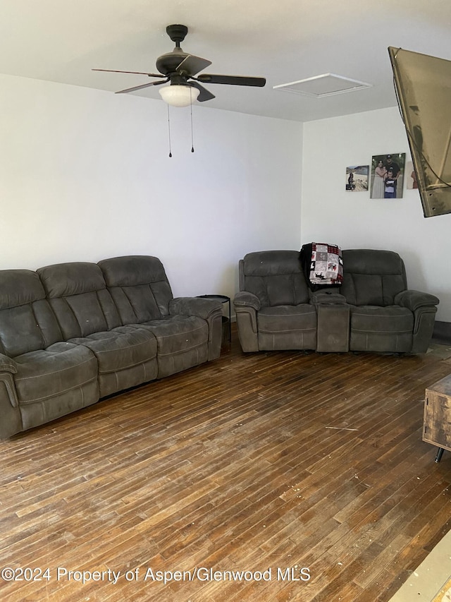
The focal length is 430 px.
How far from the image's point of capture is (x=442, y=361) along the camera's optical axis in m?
4.18

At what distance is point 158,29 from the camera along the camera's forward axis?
2.70m

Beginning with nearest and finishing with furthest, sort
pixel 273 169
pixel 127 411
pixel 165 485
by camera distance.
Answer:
pixel 165 485, pixel 127 411, pixel 273 169

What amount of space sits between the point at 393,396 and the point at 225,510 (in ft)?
6.14

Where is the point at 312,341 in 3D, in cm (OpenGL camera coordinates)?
(90, -42, -442)

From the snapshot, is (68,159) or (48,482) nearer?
(48,482)

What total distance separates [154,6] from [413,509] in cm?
302

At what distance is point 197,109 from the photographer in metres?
4.80

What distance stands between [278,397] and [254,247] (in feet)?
8.86

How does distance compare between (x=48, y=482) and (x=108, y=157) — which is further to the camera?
(x=108, y=157)

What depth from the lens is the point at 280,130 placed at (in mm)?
5719

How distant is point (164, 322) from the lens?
159 inches

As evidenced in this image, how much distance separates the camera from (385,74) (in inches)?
146

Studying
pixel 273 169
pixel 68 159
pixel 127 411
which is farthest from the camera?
pixel 273 169

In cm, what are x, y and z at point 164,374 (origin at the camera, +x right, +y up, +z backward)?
(-54, -65, -380)

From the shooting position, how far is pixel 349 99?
464 cm

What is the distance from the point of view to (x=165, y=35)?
281 cm

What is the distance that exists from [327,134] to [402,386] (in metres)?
3.64

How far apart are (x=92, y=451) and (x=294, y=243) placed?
4338 millimetres

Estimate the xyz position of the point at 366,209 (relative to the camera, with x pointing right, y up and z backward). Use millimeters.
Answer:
(1814, 1182, -5504)

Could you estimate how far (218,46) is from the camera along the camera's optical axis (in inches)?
119

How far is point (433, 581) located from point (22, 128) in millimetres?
4165

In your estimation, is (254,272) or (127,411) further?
(254,272)
